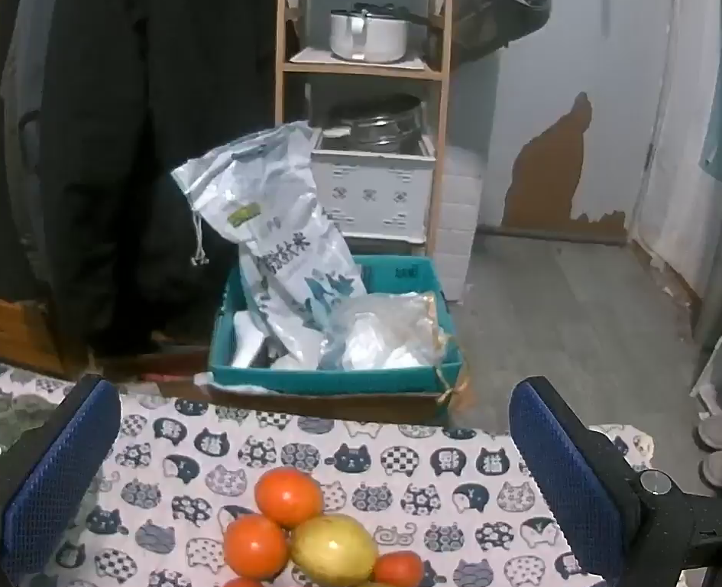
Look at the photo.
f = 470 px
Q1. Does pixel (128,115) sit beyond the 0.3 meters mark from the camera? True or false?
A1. True

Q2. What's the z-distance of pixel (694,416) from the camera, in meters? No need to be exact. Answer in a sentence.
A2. Pixel (694,416) appears at a camera distance of 1.01 meters.

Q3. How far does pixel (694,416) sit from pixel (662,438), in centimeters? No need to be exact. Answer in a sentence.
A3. From pixel (662,438) to pixel (694,416) it is 15 centimeters.

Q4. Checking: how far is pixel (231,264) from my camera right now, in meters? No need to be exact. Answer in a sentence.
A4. From where the picture was taken, pixel (231,264) is about 0.77 meters away.

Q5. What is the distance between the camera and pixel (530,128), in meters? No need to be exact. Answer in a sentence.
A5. The depth of pixel (530,128) is 1.53 meters.

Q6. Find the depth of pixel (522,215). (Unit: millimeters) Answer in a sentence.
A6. Pixel (522,215) is at a depth of 1729 millimeters.

